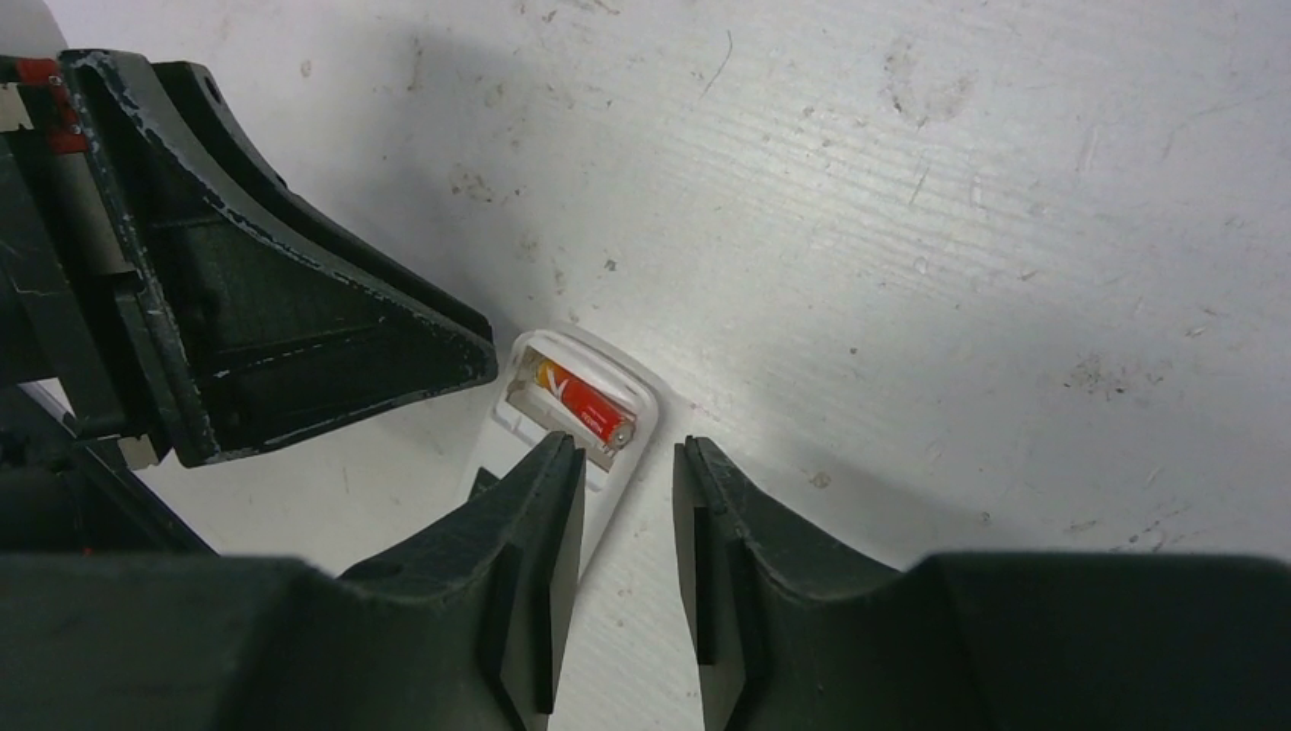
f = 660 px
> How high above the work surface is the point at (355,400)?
It's 0.055 meters up.
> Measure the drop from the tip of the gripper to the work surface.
I'd estimate 0.063 meters.
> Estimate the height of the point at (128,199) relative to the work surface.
Its height is 0.106 meters.
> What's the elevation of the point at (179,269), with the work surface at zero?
It's 0.094 meters up.
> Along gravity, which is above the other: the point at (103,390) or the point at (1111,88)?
The point at (103,390) is higher.
